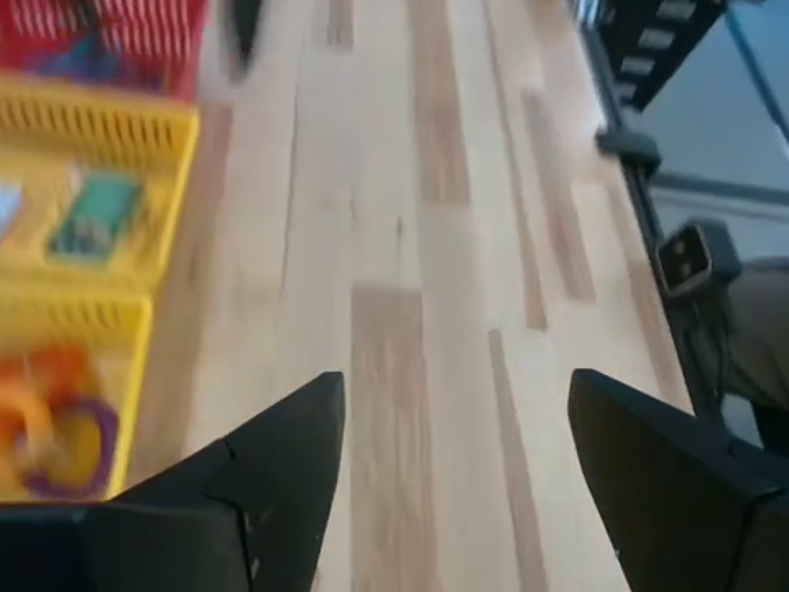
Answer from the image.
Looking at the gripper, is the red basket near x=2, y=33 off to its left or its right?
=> left
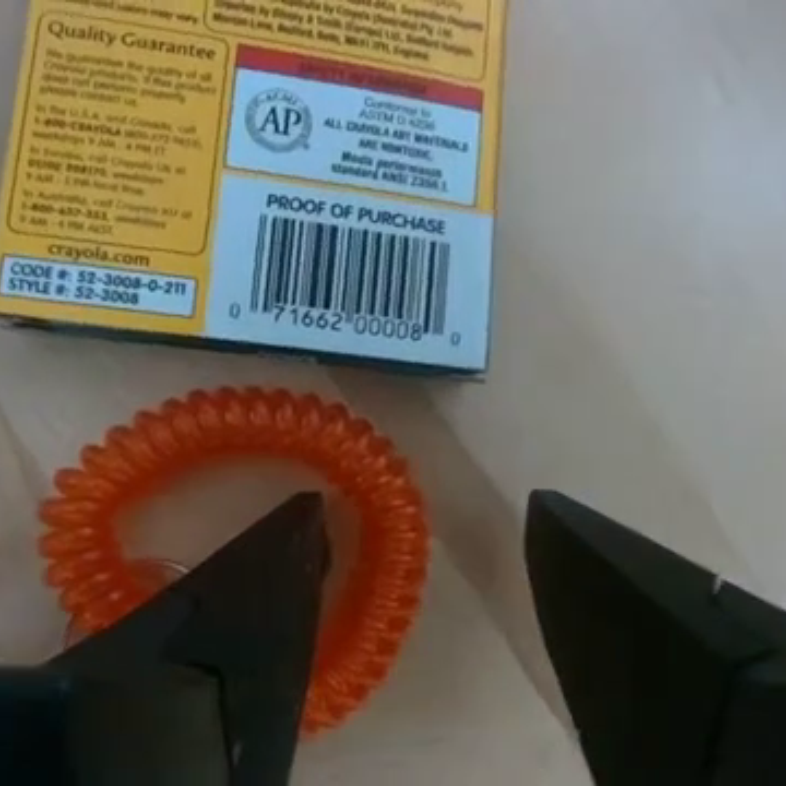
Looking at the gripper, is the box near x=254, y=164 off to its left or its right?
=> left
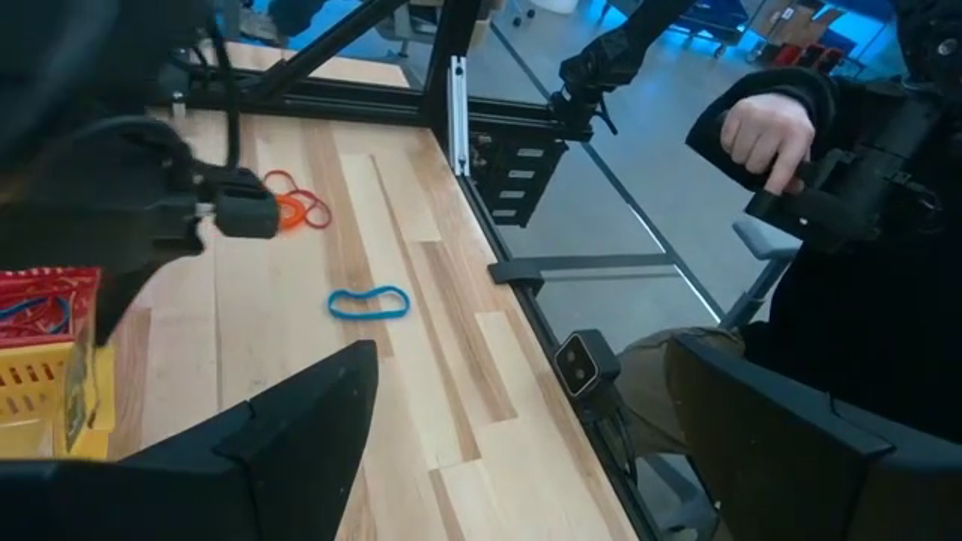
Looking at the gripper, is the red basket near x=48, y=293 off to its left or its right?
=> left
